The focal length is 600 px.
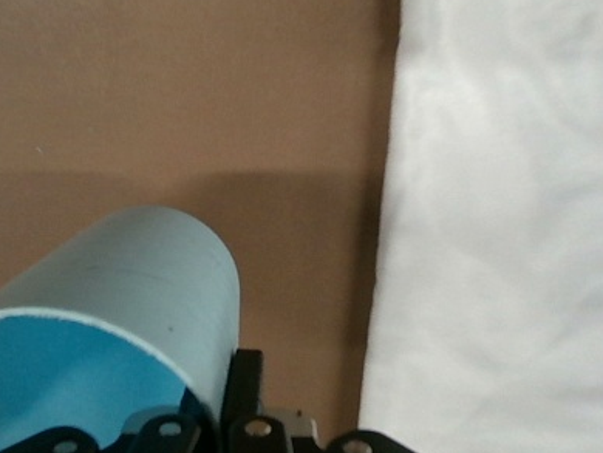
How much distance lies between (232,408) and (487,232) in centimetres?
14.3

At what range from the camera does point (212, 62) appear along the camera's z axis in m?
0.218

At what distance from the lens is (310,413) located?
281 millimetres

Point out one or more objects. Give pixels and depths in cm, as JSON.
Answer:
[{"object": "blue cup", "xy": [99, 319], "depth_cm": 11.7}]

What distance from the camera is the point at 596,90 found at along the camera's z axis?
0.721 feet

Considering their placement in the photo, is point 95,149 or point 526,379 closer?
point 95,149

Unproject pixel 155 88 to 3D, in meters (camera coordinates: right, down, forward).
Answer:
(-0.055, -0.052, 0.222)

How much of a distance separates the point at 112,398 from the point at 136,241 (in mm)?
62

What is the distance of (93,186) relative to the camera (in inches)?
9.32

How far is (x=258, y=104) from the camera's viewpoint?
0.737 feet

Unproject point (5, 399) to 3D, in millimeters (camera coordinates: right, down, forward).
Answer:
(-81, 48, 163)

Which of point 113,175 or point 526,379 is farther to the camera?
point 526,379

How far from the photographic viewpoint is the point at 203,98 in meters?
0.224

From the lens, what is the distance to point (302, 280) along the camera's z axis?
25.4 centimetres

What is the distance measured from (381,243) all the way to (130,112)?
111mm

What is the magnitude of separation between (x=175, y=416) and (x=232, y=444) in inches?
0.61

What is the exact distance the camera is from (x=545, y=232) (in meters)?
0.240

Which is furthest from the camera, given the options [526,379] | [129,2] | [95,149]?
[526,379]
